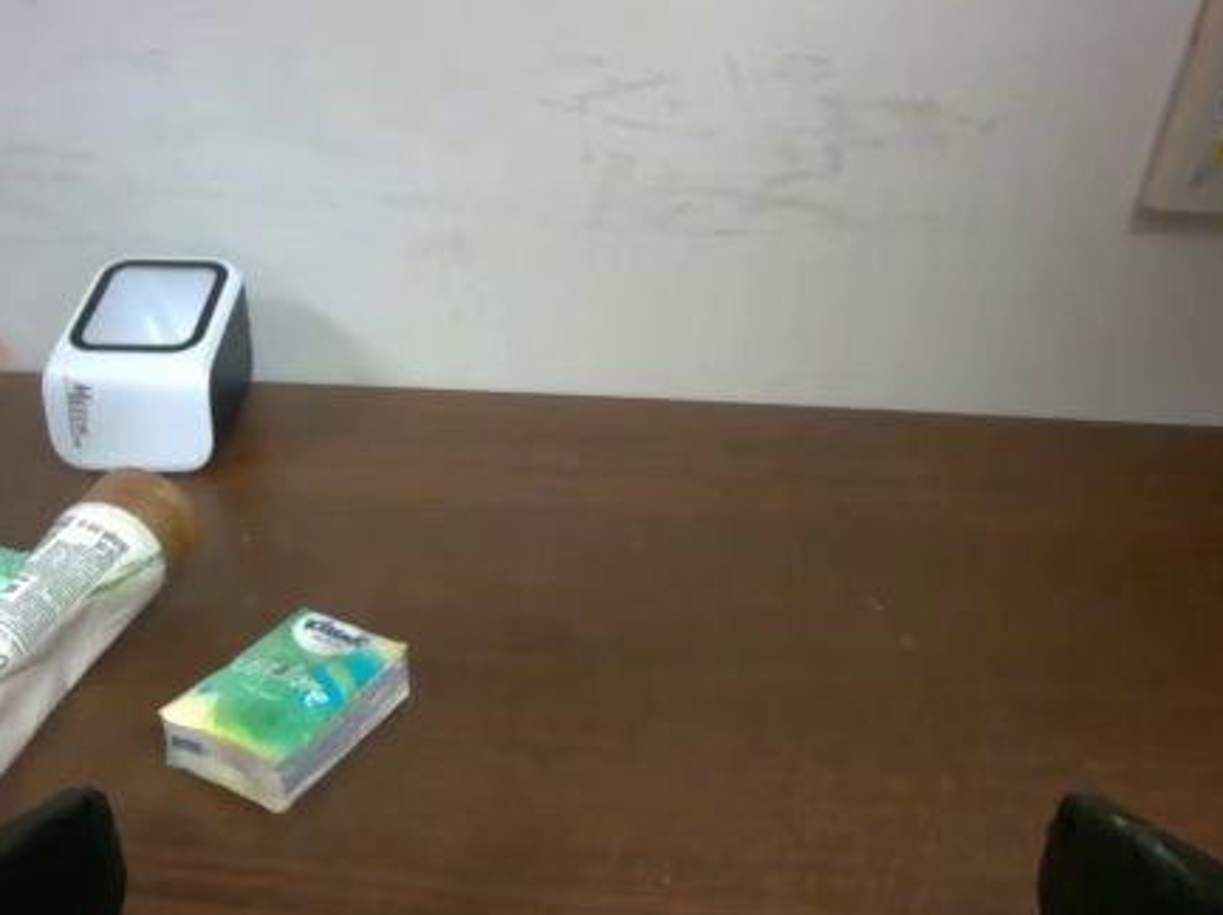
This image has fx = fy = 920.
Edge to edge, the green tissue pack at (261, 730) spans 7.3cm.
Checking the white barcode scanner against the green tissue pack at (261, 730), the one with less depth is the green tissue pack.
